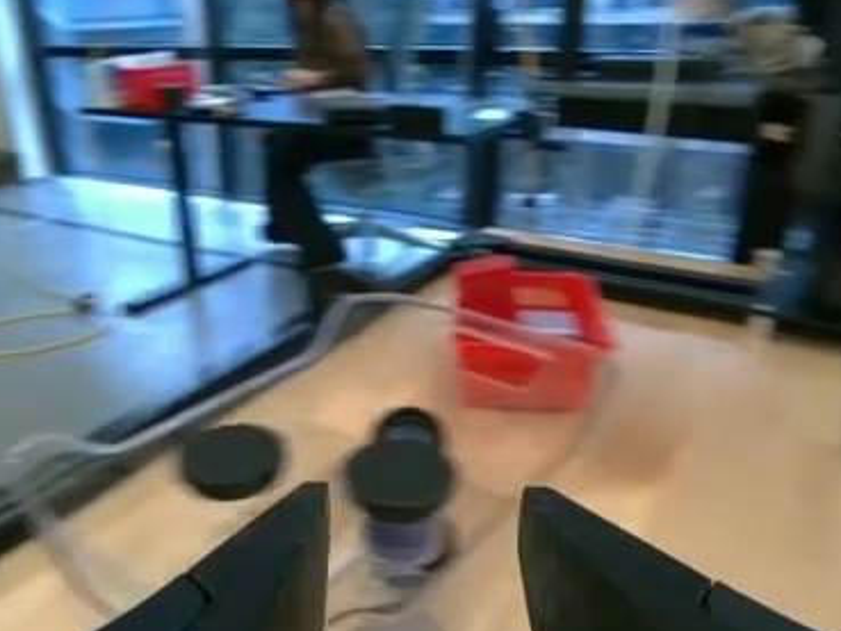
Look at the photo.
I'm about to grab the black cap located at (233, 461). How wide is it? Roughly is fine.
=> 41 millimetres.
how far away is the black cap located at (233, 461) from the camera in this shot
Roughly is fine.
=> 302 millimetres.
